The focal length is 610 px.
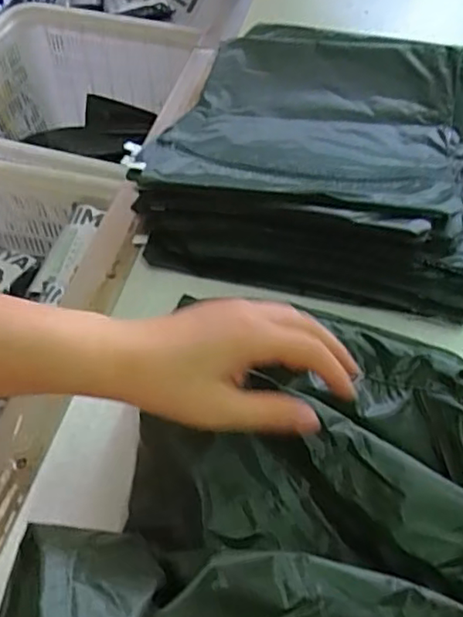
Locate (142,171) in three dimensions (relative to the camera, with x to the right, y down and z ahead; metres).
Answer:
(-0.079, -0.122, 0.541)

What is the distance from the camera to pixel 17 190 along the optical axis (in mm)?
1322

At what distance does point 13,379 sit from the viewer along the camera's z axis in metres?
0.311

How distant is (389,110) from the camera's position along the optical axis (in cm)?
65.6

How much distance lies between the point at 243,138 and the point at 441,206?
0.743ft

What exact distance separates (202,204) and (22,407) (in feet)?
0.733

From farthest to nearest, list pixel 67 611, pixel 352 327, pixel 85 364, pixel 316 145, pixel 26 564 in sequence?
pixel 316 145 → pixel 352 327 → pixel 26 564 → pixel 85 364 → pixel 67 611

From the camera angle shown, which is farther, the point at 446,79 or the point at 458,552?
the point at 446,79

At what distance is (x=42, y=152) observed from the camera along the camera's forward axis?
127.8cm

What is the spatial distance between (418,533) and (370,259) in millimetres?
223

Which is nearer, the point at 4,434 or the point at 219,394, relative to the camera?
the point at 219,394

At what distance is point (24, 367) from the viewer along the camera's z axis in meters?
0.306

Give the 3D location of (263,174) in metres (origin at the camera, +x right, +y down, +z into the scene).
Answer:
(0.030, -0.124, 0.565)

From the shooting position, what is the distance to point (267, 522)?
38.7 centimetres

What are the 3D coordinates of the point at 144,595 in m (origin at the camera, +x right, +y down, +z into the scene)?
(-0.042, 0.138, 0.291)

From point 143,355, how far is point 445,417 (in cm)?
21.7

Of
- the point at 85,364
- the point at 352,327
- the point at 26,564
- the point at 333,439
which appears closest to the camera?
the point at 85,364

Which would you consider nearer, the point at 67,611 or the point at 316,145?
the point at 67,611

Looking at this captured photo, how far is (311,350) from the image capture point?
13.04 inches

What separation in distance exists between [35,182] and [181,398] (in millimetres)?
1095

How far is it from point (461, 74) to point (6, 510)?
611 millimetres

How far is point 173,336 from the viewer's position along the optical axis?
0.324 metres

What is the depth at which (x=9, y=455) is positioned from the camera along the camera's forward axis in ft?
1.438
